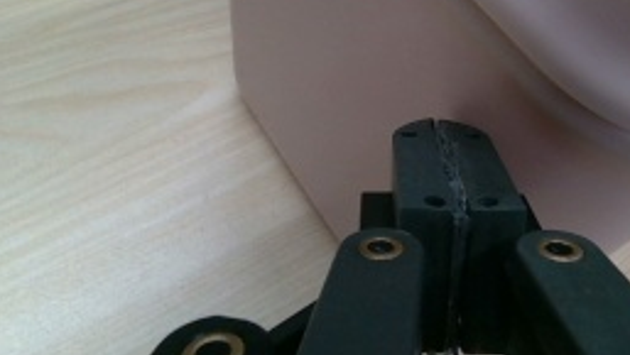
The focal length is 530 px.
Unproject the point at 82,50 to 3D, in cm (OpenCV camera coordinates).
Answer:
(-9.7, -5.4, 23.5)

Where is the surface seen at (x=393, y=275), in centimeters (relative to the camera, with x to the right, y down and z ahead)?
(1.0, 1.2, 6.8)

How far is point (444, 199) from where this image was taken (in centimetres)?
8.0

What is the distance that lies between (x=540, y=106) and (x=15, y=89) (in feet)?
0.68

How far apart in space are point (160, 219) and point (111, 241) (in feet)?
0.05

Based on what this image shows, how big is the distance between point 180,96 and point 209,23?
46 millimetres

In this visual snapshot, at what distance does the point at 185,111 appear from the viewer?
8.73 inches

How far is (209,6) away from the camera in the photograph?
0.840 ft

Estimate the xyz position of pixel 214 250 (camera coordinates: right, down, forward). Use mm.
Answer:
(-33, 25, 191)

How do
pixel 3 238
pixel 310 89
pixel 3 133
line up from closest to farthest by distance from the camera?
pixel 310 89 < pixel 3 238 < pixel 3 133

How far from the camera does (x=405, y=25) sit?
96mm

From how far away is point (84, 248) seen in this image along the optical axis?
0.19m

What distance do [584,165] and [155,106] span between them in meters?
0.18

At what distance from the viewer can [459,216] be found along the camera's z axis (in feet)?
0.25

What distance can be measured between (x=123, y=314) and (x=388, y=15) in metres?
0.13

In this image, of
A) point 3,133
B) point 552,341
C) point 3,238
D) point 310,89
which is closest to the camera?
point 552,341

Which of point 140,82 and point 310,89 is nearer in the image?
point 310,89

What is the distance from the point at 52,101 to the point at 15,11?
0.06 metres

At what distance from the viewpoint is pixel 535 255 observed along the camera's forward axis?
6.9 centimetres

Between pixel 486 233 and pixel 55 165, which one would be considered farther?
pixel 55 165

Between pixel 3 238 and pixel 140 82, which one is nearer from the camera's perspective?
pixel 3 238

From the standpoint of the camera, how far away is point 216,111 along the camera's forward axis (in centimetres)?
22.3

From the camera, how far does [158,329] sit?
0.18 m
